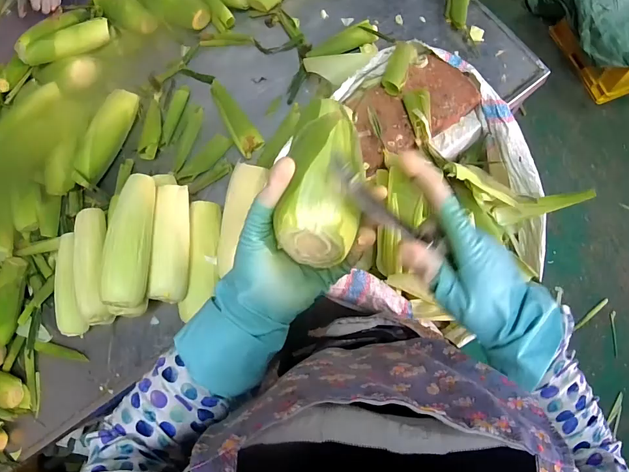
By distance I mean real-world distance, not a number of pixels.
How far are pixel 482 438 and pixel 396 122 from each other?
0.489m

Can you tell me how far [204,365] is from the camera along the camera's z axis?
334mm

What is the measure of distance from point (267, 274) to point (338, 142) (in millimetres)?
134

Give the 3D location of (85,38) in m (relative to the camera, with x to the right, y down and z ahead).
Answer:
(-0.479, -0.439, 0.687)

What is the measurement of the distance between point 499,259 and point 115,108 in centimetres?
64.4

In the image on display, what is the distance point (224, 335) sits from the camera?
0.339 metres

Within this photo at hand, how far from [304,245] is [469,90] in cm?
44.3

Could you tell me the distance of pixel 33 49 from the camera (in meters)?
0.638

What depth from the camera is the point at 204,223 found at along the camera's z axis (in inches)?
23.18

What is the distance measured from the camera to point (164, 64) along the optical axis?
27.93 inches

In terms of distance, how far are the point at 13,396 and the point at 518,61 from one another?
1217 mm

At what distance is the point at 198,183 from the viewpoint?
65.1 centimetres

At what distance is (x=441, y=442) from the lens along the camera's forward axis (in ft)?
0.611

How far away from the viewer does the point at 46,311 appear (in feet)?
2.234

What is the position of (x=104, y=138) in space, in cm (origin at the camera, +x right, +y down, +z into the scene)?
(-37.0, -18.0, 63.1)

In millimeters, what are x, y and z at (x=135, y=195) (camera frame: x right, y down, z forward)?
(-251, -60, 525)

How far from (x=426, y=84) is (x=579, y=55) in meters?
1.565

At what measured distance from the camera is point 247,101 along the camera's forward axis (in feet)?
2.275
